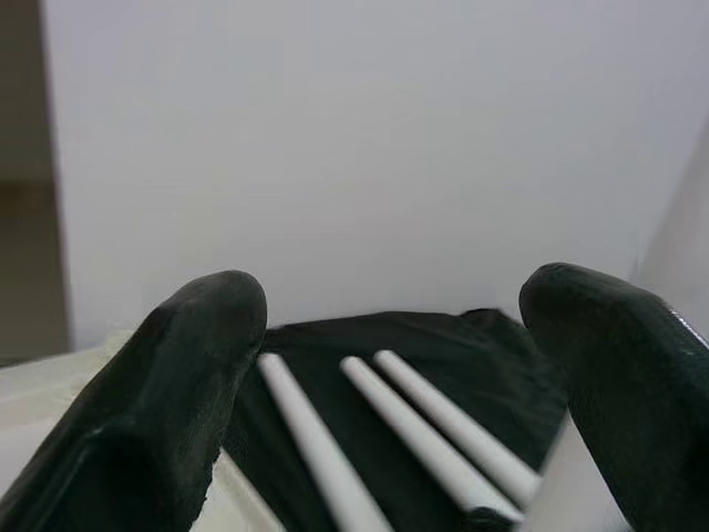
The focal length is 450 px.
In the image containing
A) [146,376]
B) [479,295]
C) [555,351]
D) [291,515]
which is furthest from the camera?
[479,295]

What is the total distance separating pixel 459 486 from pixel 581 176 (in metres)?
0.62

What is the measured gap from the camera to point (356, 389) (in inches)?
23.54

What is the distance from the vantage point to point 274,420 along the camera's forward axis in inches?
20.58

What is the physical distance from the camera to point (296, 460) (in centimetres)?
47.0

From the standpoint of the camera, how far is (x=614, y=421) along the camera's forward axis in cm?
7.3

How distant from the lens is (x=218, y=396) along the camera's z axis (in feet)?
0.25

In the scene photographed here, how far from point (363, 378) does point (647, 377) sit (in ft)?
1.76

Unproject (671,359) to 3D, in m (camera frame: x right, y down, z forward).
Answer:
(0.044, 0.013, 0.062)

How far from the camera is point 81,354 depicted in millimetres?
483

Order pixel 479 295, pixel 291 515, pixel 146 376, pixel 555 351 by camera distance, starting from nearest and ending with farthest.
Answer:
pixel 146 376 < pixel 555 351 < pixel 291 515 < pixel 479 295

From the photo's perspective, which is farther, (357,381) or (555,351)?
(357,381)

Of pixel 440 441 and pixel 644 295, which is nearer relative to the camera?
pixel 644 295

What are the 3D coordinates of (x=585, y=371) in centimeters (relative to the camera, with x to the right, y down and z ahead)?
(4.1, 1.9, 7.9)

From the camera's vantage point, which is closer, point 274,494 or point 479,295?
point 274,494

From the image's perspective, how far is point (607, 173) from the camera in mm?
840

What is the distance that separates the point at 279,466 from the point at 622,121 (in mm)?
812

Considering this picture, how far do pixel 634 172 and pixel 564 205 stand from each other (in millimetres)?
187

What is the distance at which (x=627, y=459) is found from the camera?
0.07 metres

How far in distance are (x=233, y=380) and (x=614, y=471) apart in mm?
69

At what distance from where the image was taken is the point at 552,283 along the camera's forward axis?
92mm

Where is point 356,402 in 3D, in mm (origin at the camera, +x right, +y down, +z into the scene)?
(0, 176, 574)

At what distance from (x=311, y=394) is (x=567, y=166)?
1.945ft
